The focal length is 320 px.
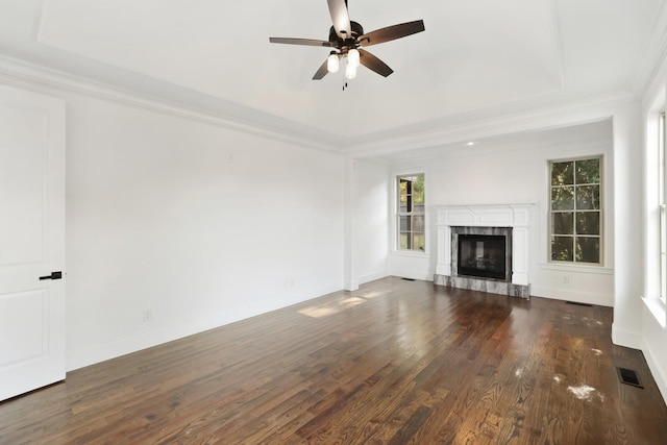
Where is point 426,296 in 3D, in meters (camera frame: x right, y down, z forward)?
(1.64, 1.30, 5.57)

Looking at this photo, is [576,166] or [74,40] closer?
[74,40]

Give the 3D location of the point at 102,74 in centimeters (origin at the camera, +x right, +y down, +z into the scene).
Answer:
(-215, -138, 294)

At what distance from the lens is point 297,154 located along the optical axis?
521 cm

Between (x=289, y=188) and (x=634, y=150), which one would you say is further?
(x=289, y=188)

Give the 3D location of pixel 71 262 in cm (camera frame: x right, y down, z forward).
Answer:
(-249, 38, 300)

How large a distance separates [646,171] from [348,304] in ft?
13.0

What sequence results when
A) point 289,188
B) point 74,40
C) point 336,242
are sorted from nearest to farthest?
point 74,40, point 289,188, point 336,242

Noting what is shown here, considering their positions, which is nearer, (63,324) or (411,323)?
(63,324)

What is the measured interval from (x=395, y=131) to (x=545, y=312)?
349 centimetres

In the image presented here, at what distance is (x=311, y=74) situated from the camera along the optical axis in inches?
155

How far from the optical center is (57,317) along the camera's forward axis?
279 cm

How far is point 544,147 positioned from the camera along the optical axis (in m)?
5.48

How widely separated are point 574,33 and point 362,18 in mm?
1839

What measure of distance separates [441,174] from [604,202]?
2.71 meters

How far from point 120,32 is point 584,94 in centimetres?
467

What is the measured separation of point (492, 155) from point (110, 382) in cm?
650

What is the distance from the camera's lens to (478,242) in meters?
6.24

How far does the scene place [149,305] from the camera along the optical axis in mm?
3521

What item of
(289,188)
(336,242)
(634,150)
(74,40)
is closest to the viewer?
(74,40)

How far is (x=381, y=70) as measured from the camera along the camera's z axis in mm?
2760

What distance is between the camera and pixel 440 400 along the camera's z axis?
2.47 metres

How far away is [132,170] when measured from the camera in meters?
3.39
